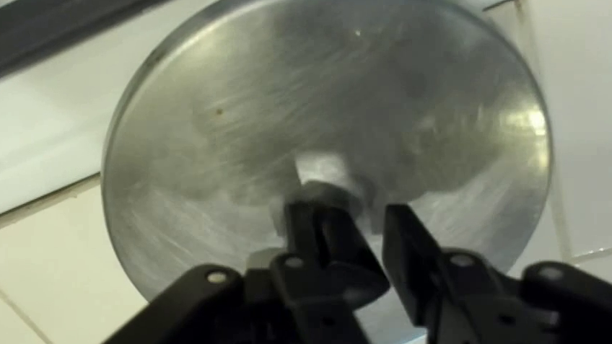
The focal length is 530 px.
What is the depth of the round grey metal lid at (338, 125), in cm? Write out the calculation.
True size: about 13.2 cm
Edges: (107, 145), (543, 109)
Apparent size = sqrt((543 - 107)^2 + (145 - 109)^2) = 437 px
Depth = focal length * true size / apparent size = 530 * 13.2 / 437 = 16.0 cm
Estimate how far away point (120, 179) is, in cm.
16.7
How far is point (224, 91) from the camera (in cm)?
15.2
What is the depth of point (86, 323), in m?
0.237
